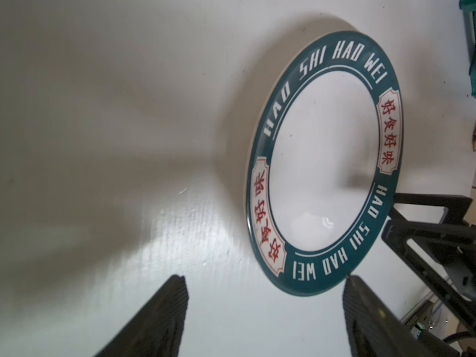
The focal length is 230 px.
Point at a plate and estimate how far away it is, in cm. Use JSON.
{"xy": [325, 156], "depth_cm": 17.9}
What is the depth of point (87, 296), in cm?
10.0
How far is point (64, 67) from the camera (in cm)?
8.2
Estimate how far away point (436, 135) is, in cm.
32.7
